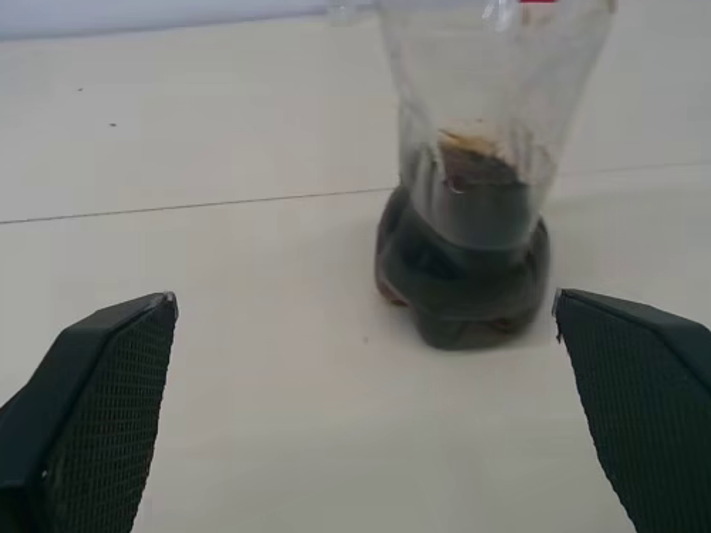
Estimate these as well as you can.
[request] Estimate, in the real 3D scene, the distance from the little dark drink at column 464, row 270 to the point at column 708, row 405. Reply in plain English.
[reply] The little dark drink at column 464, row 270 and the point at column 708, row 405 sit about 122mm from each other.
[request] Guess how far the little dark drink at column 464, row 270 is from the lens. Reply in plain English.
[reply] From where the picture was taken, the little dark drink at column 464, row 270 is about 188mm away.
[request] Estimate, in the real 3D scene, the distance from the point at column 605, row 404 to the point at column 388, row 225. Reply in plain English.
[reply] The vector from the point at column 605, row 404 to the point at column 388, row 225 has a length of 127mm.
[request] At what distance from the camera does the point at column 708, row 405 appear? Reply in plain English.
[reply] The point at column 708, row 405 lies at roughly 67mm from the camera.
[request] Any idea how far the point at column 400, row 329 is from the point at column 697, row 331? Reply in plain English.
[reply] The distance from the point at column 400, row 329 to the point at column 697, row 331 is 135mm.
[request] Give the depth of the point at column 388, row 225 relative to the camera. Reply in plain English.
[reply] The distance between the lens and the point at column 388, row 225 is 207mm.
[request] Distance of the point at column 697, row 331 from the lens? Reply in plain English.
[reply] As far as I can tell, the point at column 697, row 331 is 77mm from the camera.
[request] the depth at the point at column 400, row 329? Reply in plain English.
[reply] Looking through the camera, the point at column 400, row 329 is about 207mm away.
